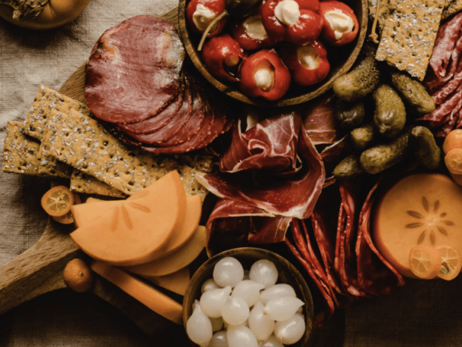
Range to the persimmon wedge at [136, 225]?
44.2 centimeters.
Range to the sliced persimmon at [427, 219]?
45.4 centimeters.
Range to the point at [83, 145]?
45.5 centimeters.
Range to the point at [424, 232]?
45.3 centimeters.
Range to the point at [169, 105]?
45.1 centimeters.
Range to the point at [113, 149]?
45.9 centimeters.
